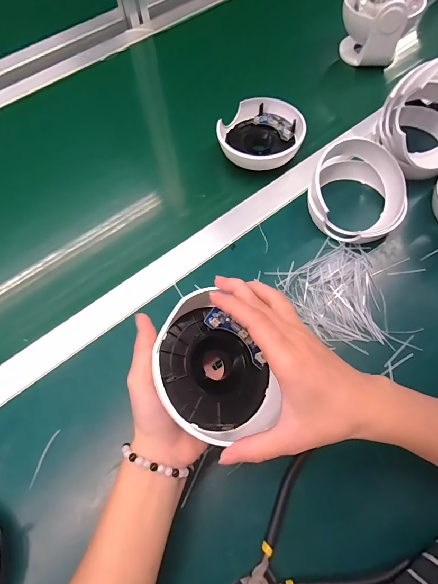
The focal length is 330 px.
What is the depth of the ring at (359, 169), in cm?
39.7
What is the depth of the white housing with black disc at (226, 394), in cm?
27.6
